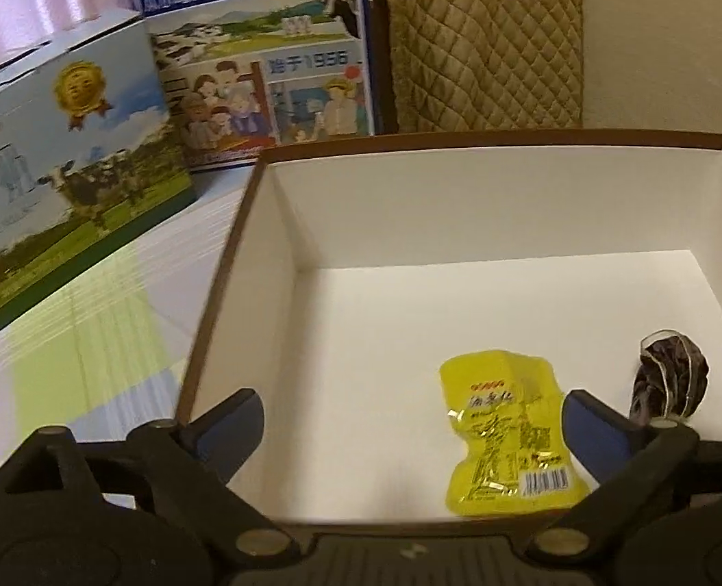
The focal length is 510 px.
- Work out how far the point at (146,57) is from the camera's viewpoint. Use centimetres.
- 38.0 cm.
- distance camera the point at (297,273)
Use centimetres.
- 40.7 cm.
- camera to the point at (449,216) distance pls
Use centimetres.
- 36.3 cm.
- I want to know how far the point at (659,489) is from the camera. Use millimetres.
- 69 mm.
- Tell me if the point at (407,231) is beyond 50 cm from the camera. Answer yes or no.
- No.
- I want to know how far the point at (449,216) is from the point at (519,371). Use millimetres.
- 126 mm.
